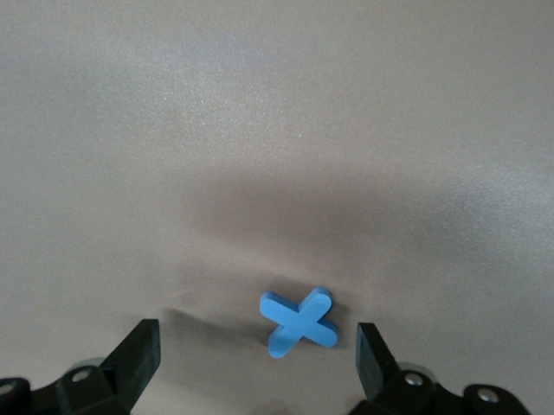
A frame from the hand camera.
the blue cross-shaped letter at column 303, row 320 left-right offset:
Right by 0.8 in
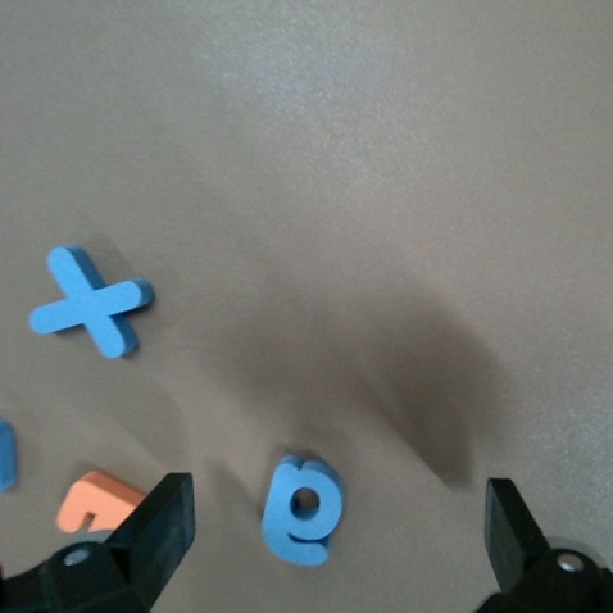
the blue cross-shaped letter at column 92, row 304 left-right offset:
Left by 3.0 in
